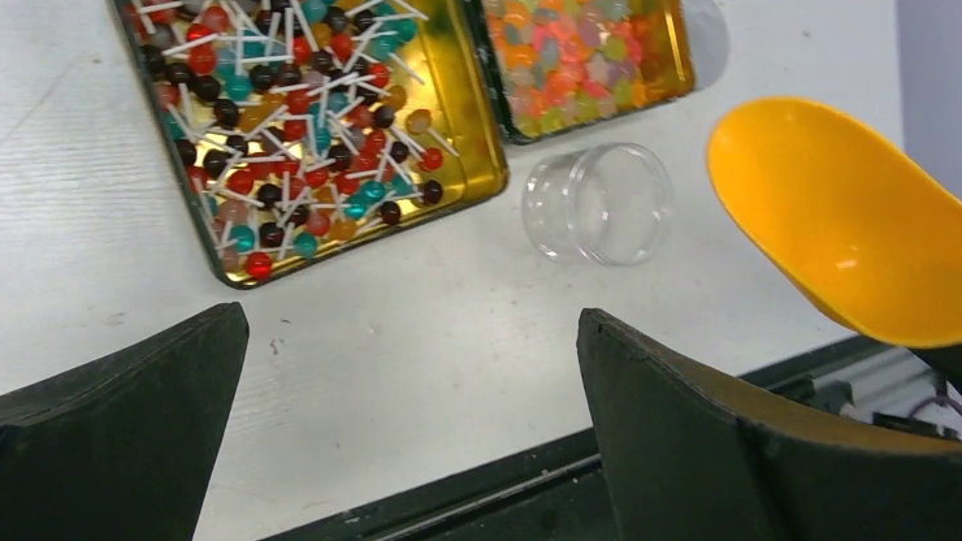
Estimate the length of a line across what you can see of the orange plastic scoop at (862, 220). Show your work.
Actual span ≈ 5.9 cm
Edges: (803, 292), (912, 161)
Span in the image = √((912 − 803)² + (292 − 161)²) = 170 px
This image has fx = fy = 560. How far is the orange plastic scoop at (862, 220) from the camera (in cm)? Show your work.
Depth = focal length × actual span ÷ span in the image = 560 × 5.9 ÷ 170 = 19.4 cm
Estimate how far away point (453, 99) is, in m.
0.352
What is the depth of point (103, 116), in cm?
28.3
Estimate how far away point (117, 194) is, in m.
0.287
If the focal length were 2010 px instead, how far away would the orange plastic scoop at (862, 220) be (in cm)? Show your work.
Depth = focal length × actual span ÷ span in the image = 2010 × 5.9 ÷ 170 = 69.8 cm
